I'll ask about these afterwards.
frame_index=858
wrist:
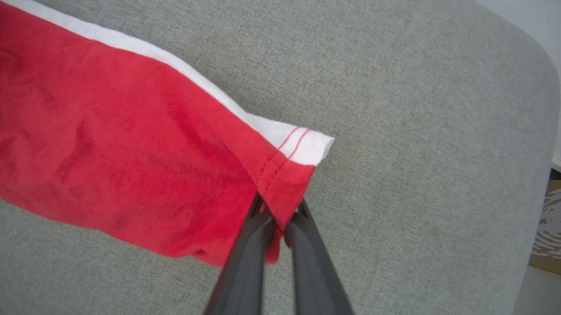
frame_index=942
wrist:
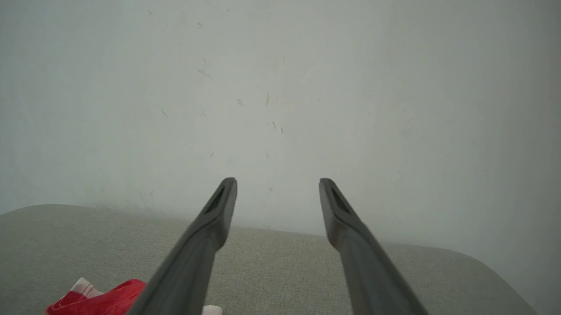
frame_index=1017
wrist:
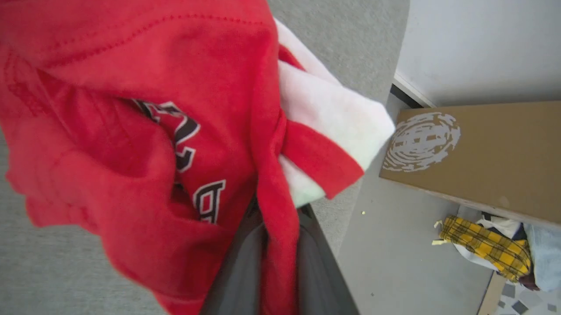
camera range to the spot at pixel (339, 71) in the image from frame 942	438 mm
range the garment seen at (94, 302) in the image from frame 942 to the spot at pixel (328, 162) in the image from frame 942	441 mm
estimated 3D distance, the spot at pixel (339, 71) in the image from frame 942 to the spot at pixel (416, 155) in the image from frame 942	247 mm
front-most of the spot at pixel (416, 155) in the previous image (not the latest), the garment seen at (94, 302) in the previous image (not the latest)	the garment seen at (94, 302) in the previous image (not the latest)
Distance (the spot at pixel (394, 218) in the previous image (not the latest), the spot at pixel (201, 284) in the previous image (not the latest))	550 mm
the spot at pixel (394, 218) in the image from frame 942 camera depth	514 mm
